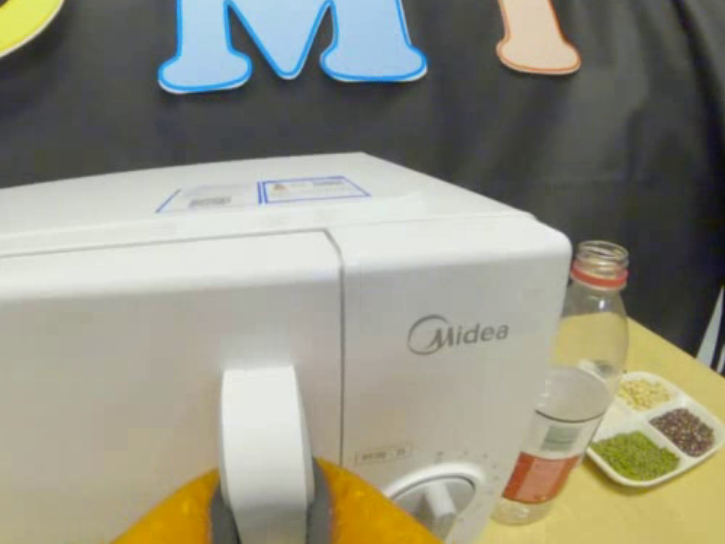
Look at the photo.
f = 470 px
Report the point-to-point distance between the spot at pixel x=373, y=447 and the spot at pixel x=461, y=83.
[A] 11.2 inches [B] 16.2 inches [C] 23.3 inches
C
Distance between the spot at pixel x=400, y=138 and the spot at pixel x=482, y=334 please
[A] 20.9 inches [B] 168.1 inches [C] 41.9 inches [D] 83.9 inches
A
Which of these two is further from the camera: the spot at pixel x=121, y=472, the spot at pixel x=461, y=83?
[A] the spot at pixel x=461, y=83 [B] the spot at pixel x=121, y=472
A
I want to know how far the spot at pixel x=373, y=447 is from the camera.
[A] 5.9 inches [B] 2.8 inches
A
